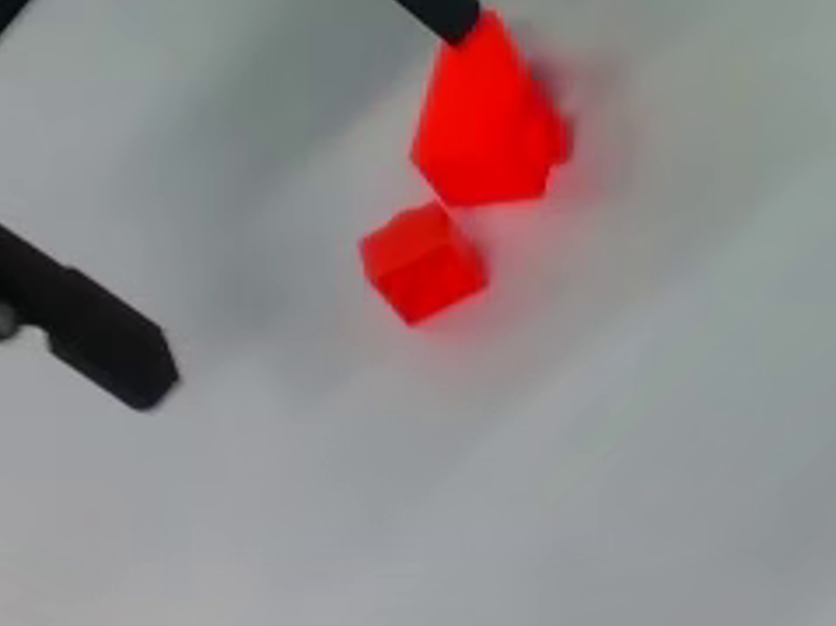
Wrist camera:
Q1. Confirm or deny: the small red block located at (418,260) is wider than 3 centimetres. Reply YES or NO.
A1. NO

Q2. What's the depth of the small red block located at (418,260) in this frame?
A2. ~0.339 metres

